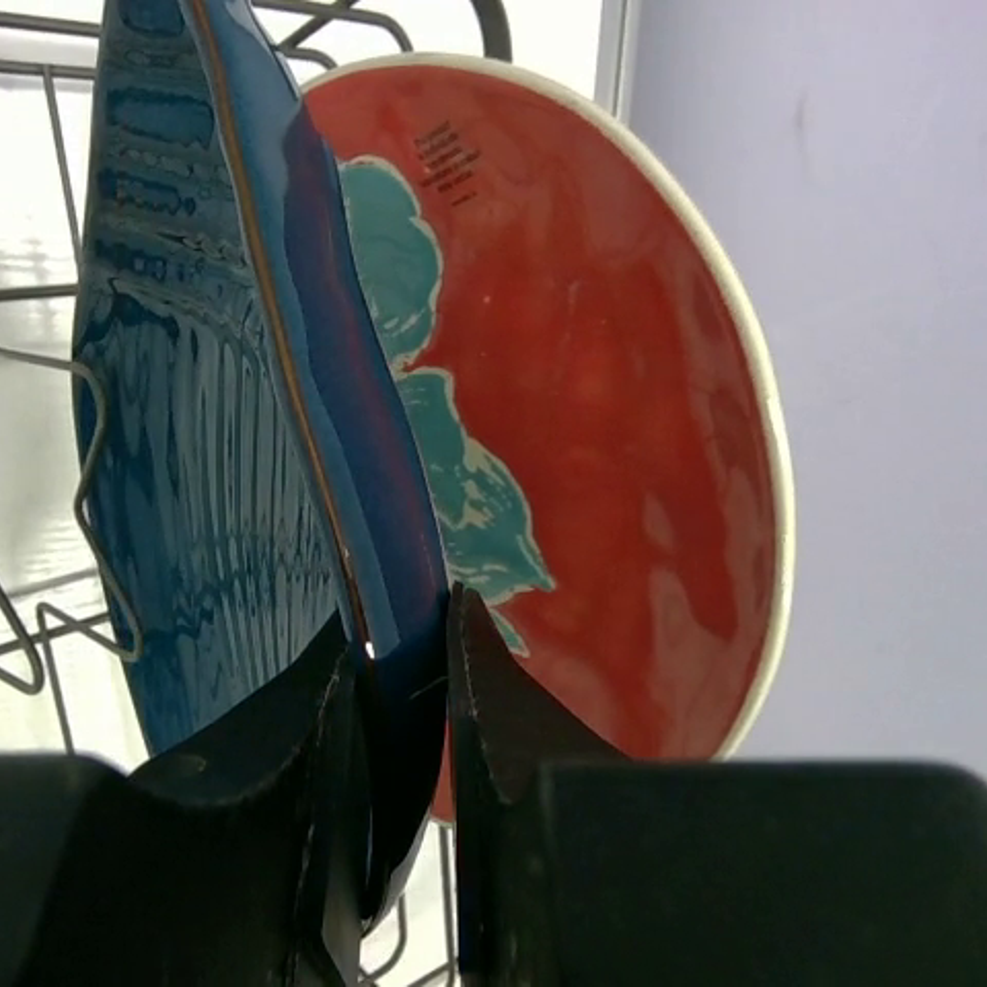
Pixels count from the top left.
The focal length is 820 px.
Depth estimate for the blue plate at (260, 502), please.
15.9 cm
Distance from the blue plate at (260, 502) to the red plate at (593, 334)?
8.4 cm
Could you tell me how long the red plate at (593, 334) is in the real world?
16.1 cm
